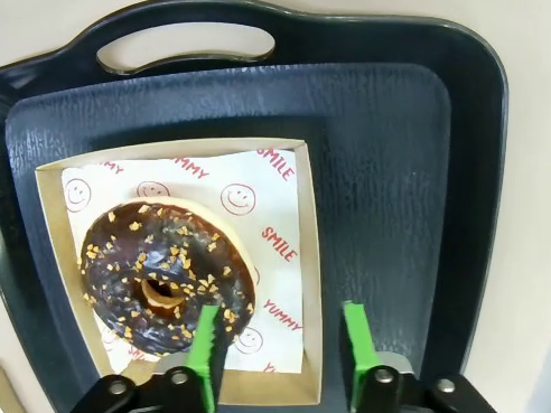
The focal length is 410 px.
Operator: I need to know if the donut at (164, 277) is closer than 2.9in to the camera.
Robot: no
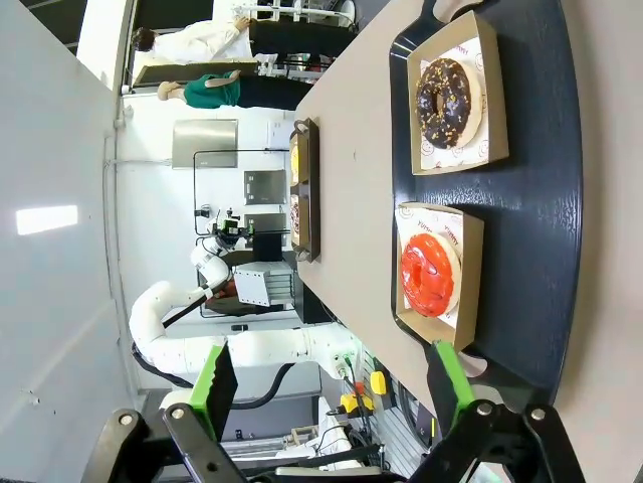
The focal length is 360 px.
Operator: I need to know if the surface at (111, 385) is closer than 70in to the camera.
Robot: no
